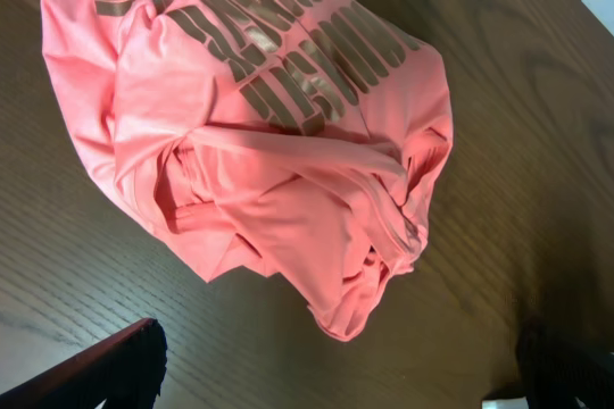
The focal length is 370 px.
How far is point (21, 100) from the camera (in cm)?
25.5
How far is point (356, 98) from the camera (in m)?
0.290
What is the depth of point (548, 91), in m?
0.385
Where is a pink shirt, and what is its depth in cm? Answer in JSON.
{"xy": [256, 108], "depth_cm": 26.2}
